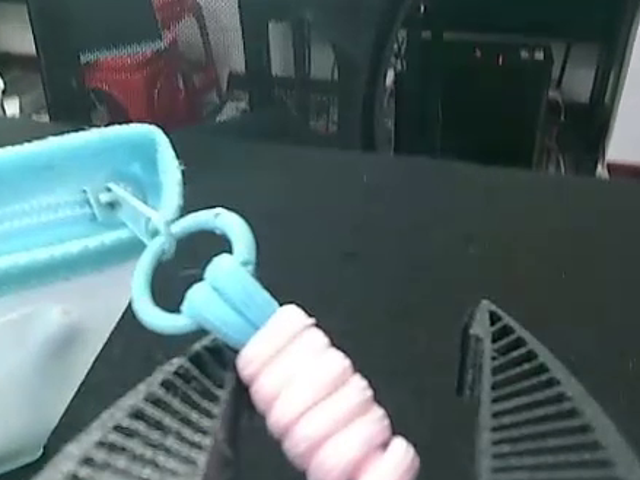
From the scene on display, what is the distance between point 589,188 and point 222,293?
33.8 cm

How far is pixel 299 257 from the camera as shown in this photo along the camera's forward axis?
368 millimetres

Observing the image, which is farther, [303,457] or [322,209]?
[322,209]

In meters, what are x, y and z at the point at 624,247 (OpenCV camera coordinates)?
(0.165, 0.004, 0.357)

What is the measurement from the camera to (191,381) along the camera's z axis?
0.107 metres

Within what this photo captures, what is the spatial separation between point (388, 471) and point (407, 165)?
0.341 metres

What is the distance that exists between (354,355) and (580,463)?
0.735ft

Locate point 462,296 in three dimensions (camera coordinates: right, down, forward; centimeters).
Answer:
(7.3, 2.9, 33.7)

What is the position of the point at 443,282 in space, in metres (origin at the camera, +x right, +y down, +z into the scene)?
(0.065, 0.022, 0.345)

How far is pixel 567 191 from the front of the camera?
1.303 ft

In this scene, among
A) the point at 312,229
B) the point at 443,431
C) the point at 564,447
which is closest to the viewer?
the point at 564,447

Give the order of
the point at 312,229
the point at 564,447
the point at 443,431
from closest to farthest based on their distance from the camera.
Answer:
the point at 564,447
the point at 443,431
the point at 312,229

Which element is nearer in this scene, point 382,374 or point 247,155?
point 382,374

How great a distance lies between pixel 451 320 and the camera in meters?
0.325

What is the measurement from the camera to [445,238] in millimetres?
371

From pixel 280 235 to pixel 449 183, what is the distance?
0.371 ft

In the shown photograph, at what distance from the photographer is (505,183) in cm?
40.8

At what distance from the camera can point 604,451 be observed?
92 millimetres

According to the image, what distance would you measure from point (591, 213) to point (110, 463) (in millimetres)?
345

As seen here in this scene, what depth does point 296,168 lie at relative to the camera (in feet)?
1.429

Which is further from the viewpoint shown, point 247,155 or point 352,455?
point 247,155

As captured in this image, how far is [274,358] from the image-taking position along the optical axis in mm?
110

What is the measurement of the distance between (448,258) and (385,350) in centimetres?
7.3
